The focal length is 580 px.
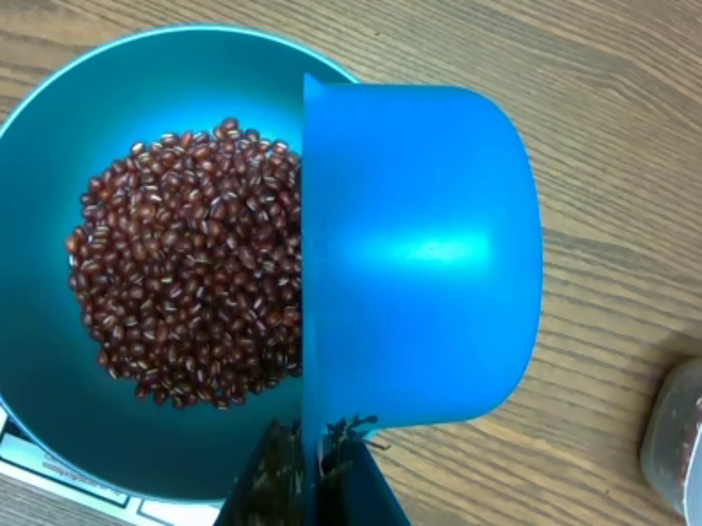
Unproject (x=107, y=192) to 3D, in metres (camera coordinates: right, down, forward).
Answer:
(-0.105, -0.031, 0.242)

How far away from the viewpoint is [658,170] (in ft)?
1.10

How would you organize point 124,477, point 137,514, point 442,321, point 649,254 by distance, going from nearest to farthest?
point 442,321 → point 124,477 → point 137,514 → point 649,254

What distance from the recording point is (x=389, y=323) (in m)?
0.09

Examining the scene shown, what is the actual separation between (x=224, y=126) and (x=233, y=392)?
116mm

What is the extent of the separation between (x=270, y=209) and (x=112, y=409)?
0.10m

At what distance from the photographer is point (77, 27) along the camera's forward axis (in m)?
0.29

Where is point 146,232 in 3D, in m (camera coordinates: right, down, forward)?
(-0.087, -0.013, 0.239)

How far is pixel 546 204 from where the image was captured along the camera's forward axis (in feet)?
1.06

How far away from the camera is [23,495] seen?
0.928ft

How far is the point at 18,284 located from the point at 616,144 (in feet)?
1.02

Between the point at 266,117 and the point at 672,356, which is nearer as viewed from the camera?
the point at 266,117

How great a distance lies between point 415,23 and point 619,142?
0.13m

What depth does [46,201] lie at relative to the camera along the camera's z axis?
22.3 cm

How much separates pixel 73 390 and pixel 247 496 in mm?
178

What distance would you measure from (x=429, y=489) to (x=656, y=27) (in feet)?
0.96

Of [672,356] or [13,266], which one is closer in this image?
[13,266]

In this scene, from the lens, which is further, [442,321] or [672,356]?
[672,356]

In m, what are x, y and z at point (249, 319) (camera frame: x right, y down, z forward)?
(-0.043, 0.024, 0.241)

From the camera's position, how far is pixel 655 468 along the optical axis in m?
0.31

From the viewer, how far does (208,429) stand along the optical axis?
0.24m

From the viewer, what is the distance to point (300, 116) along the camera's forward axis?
241mm

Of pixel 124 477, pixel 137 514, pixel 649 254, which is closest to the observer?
pixel 124 477
